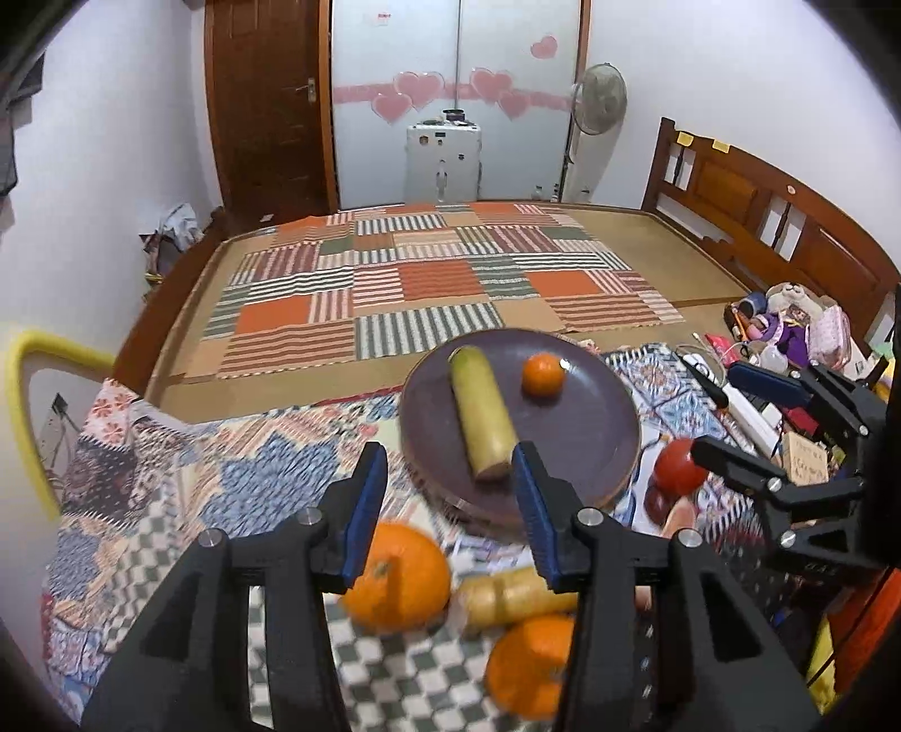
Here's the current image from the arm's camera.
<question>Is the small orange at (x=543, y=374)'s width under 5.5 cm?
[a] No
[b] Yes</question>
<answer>[b] Yes</answer>
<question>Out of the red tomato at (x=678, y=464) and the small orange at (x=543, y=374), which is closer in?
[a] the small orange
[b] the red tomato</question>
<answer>[b] the red tomato</answer>
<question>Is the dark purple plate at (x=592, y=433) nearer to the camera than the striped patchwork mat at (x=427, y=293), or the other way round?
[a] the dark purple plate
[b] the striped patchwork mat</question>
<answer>[a] the dark purple plate</answer>
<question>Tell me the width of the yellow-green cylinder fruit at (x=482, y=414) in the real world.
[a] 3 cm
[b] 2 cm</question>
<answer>[a] 3 cm</answer>
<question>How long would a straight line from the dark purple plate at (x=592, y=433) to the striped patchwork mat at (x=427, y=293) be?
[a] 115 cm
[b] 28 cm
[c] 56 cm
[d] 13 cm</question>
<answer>[c] 56 cm</answer>
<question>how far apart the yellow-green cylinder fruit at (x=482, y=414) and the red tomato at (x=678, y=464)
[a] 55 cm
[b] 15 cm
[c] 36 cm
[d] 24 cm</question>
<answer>[b] 15 cm</answer>
